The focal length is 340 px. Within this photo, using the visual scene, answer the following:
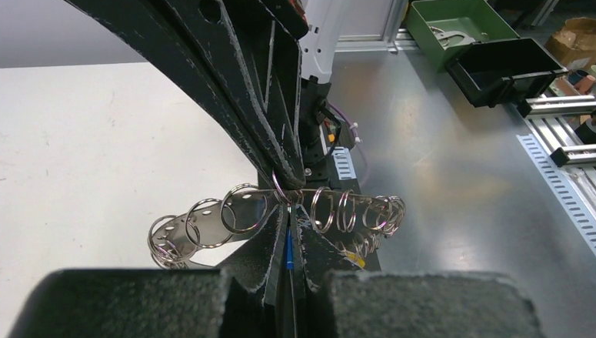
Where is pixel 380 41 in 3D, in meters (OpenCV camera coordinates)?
(0.196, -0.302, 0.796)

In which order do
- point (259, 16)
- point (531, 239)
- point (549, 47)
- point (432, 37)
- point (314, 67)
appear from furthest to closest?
1. point (549, 47)
2. point (432, 37)
3. point (531, 239)
4. point (314, 67)
5. point (259, 16)

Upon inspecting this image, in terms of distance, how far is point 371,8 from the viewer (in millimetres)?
736

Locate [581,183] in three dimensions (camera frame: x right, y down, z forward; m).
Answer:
(0.504, 0.026, 0.591)

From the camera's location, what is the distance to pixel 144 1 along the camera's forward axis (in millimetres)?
126

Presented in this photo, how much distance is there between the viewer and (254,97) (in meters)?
0.142

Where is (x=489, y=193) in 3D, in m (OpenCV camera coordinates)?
(0.327, 0.042, 0.568)

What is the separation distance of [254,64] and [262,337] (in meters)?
0.129

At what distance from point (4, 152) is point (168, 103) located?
28.2 cm

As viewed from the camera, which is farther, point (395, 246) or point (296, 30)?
point (395, 246)

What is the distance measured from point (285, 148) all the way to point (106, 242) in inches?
17.28

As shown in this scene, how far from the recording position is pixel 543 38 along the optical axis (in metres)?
2.257

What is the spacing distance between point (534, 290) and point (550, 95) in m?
0.449

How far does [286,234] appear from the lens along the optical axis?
0.355 feet

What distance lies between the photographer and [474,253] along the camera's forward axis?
0.503 metres

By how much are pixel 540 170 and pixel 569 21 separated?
2.117 meters

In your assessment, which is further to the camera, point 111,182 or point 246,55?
point 111,182

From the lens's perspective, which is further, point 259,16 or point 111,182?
point 111,182

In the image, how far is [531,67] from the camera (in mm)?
694

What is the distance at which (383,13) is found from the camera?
750mm

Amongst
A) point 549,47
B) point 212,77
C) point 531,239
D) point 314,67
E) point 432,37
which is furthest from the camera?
point 549,47

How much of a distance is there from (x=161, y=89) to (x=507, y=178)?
67.4 cm

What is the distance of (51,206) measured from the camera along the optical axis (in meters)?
0.508
